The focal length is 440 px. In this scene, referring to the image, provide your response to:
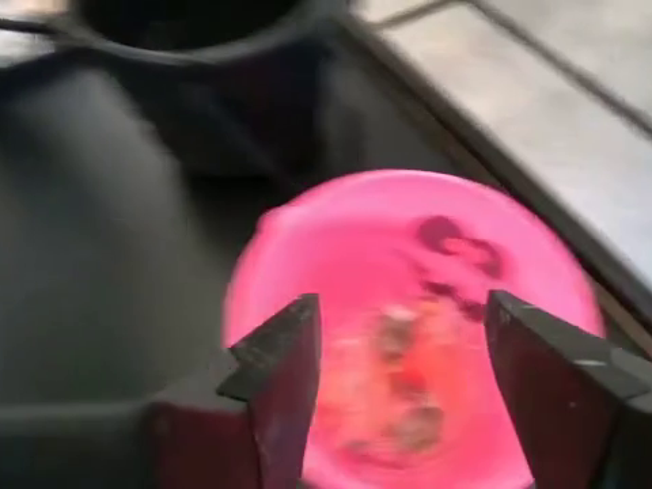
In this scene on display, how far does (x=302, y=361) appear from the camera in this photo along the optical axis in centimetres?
9.0

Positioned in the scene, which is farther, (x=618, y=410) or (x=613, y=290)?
(x=613, y=290)

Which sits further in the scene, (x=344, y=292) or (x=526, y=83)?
(x=526, y=83)

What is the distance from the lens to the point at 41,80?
17.57 inches

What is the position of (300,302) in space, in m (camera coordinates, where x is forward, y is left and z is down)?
(0.098, 0.005, 0.013)

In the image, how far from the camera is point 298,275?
8.80 inches

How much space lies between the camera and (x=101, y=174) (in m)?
0.380

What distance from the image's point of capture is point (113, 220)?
13.94 inches

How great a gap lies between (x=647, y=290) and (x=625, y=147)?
58.26 inches

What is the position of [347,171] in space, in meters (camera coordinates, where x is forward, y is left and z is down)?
(0.365, -0.018, -0.060)

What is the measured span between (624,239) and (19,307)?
146.9cm

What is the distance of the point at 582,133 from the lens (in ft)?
4.898

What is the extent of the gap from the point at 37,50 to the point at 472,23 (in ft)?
6.022

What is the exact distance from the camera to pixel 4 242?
1.147ft

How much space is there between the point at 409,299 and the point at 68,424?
0.257 metres

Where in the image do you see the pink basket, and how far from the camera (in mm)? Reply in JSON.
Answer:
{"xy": [402, 273], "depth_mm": 271}

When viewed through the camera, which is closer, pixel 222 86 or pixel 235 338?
pixel 235 338

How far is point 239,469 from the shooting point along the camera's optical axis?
5.7cm
